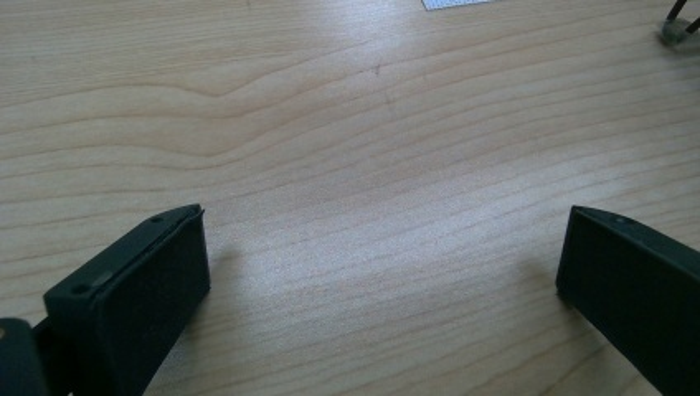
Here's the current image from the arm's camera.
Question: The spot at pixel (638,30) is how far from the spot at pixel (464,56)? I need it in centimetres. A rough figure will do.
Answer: around 7 centimetres

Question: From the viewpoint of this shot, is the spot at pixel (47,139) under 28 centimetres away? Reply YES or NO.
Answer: YES

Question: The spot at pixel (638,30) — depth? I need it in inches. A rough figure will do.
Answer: around 5 inches

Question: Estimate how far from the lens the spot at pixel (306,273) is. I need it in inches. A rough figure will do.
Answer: around 4 inches

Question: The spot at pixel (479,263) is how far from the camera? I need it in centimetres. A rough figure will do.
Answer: around 10 centimetres

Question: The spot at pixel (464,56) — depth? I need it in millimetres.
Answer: around 133 millimetres

